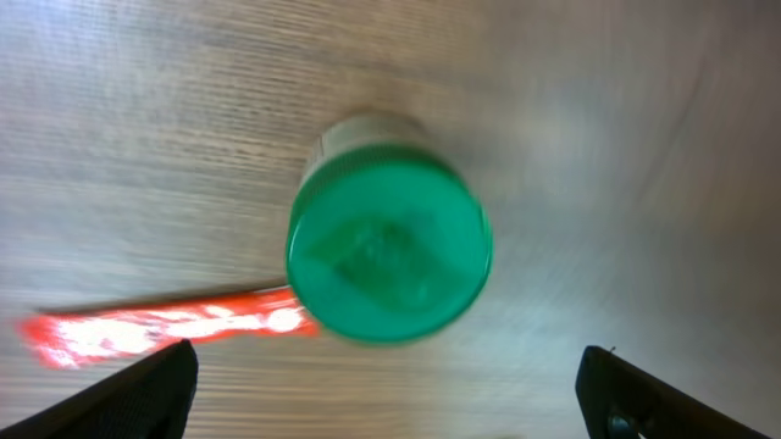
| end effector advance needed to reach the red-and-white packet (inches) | 4 |
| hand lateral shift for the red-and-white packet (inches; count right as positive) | -7 |
